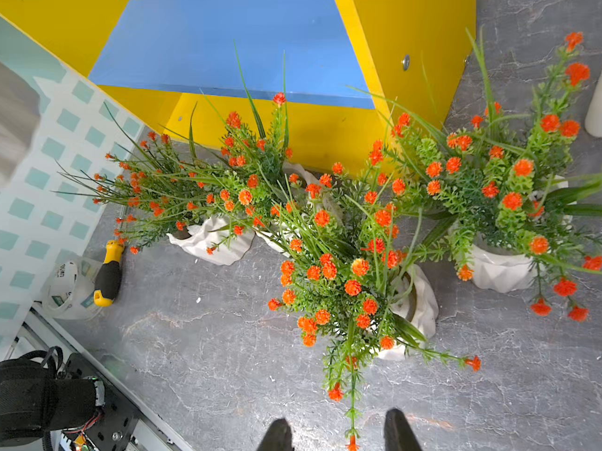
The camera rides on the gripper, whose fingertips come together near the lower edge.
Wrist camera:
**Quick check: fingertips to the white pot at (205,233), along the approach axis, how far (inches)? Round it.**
11in

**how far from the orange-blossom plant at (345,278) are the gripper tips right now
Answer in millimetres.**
105mm

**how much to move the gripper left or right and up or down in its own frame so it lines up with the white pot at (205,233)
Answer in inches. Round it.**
6in left / 2in down

